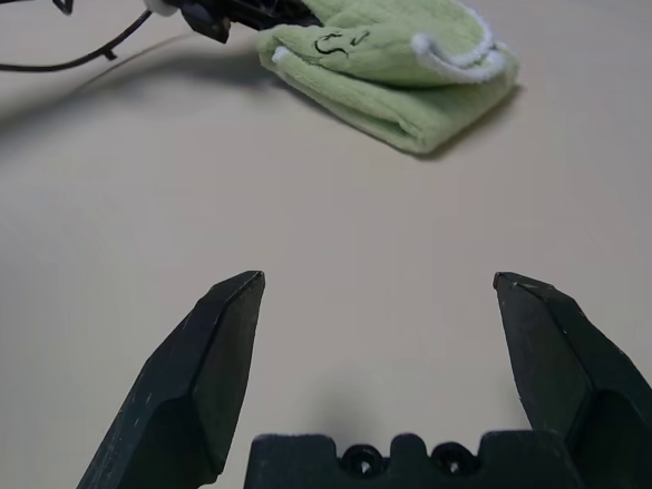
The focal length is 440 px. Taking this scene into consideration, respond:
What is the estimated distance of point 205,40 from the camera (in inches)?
15.30

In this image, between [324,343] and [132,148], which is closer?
[324,343]

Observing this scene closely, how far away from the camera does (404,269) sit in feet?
0.656

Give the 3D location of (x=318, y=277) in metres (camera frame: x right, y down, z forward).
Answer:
(-0.003, 0.015, 0.200)

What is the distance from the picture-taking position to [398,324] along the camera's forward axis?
7.12 inches

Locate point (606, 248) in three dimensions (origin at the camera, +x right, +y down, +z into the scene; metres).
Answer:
(0.133, 0.002, 0.205)

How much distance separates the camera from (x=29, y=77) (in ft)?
1.164

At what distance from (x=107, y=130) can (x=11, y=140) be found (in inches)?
2.43

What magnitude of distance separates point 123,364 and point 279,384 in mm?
63

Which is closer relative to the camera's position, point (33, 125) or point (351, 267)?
point (351, 267)

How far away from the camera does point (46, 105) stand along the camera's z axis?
1.053 ft

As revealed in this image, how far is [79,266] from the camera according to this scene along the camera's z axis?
21.0 cm

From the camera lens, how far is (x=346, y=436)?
0.151 metres

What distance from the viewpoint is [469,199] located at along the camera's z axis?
230 millimetres

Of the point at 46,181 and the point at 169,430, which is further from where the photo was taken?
the point at 46,181

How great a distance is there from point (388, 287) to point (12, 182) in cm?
22.7

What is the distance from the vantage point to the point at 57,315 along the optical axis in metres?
0.191

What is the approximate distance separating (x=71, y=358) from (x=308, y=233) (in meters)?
0.114

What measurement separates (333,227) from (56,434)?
0.141 metres

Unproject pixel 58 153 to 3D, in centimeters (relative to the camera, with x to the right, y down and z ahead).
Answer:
(-16.7, -5.7, 27.7)

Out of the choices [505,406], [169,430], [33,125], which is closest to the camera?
[169,430]

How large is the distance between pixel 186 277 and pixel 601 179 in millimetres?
225

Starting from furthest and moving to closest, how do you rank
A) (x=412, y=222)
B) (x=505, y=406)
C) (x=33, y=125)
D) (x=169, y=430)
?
1. (x=33, y=125)
2. (x=412, y=222)
3. (x=505, y=406)
4. (x=169, y=430)
